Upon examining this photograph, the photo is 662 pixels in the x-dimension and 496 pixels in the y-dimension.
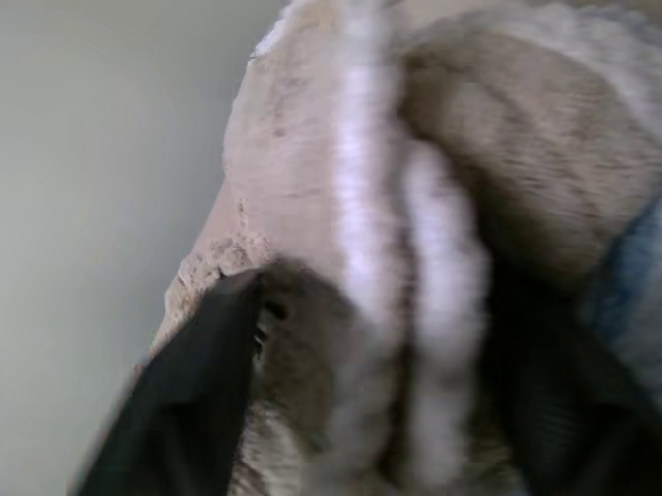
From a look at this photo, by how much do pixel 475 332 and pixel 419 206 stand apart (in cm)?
2.2

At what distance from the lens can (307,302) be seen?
3.23 inches

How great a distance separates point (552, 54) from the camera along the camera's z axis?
71 millimetres

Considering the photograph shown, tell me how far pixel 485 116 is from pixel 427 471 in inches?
2.42

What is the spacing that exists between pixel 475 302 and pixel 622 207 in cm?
3.1

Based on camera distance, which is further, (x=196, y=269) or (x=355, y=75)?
(x=196, y=269)

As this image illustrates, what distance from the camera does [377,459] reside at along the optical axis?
0.232ft

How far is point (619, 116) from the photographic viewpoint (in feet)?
0.227

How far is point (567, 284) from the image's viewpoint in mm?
74

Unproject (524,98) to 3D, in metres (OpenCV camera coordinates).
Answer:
(0.035, -0.026, 0.071)

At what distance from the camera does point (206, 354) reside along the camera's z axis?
0.214ft

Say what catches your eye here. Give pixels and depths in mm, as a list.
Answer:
- white corded edging (362, 259): 67 mm

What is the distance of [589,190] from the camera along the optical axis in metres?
0.069

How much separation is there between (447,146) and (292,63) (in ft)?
0.116

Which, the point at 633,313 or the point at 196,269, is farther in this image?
the point at 196,269

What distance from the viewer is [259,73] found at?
92 mm

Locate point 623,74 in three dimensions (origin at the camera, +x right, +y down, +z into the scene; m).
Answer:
(0.051, -0.030, 0.069)
